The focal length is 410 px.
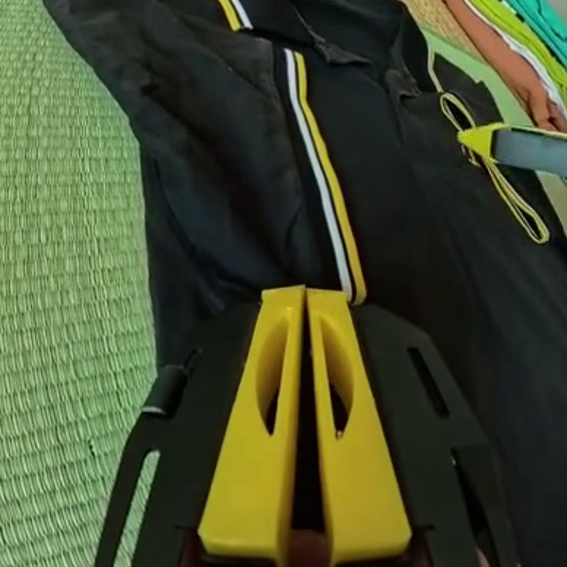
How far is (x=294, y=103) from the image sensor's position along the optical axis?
245mm

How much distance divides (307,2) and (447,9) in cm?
55.6

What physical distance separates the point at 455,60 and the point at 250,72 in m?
0.45

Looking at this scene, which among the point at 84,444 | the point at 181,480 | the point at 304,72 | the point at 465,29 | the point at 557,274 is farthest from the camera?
the point at 465,29

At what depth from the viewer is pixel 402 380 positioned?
0.09 m

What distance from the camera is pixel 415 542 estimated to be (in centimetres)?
5.9

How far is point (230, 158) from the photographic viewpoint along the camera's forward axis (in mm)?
203

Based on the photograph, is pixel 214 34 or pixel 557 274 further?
pixel 557 274

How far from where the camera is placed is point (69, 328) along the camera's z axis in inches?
5.70

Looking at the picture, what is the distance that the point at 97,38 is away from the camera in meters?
0.19

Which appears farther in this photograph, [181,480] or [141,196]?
[141,196]

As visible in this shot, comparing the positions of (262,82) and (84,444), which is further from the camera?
(262,82)

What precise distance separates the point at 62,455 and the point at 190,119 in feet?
0.54

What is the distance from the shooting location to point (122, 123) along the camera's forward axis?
0.641 ft

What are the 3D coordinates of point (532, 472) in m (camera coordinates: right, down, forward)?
(0.175, 0.131, 0.236)

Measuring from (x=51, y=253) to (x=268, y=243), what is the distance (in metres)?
0.10

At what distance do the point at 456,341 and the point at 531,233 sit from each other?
0.22 metres

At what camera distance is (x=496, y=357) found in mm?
263

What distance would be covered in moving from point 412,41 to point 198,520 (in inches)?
19.48

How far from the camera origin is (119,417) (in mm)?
141

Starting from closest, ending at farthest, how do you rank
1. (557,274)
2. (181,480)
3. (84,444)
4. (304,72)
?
(181,480)
(84,444)
(304,72)
(557,274)

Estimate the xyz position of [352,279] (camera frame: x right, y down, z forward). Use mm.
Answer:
(36, -2, 209)

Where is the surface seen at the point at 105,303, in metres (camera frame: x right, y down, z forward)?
(-0.071, 0.007, 0.156)
